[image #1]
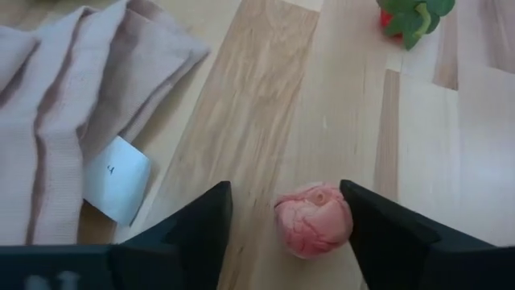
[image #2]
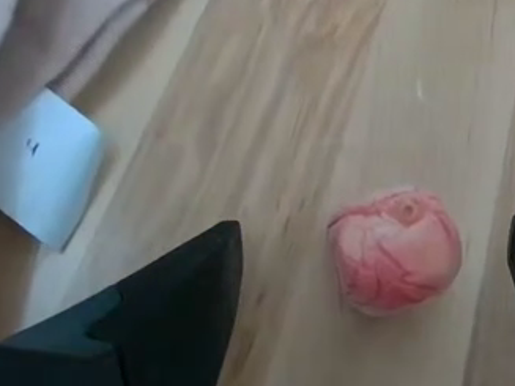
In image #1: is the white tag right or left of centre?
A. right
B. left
B.

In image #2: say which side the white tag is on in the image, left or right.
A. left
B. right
A.

